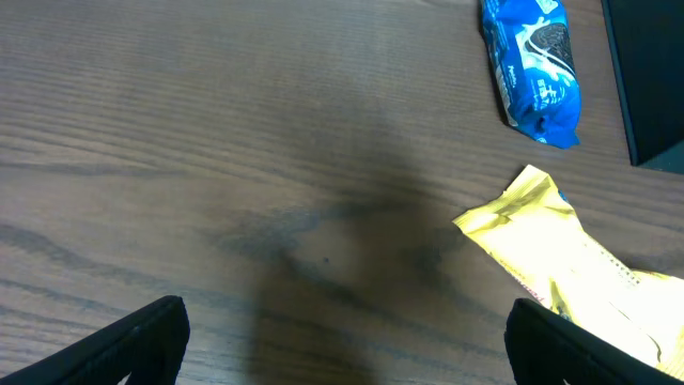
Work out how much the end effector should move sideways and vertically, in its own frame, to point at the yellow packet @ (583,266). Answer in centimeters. right by 11.9 cm, down by 3.6 cm
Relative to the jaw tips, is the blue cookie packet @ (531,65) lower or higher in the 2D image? higher
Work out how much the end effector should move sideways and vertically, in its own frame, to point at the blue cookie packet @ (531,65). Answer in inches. right by 4.6 in, up by 1.9 in
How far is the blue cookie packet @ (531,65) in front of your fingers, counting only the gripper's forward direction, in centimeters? 15.7 cm
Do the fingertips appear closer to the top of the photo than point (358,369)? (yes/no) yes
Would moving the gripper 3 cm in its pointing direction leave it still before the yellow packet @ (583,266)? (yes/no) yes
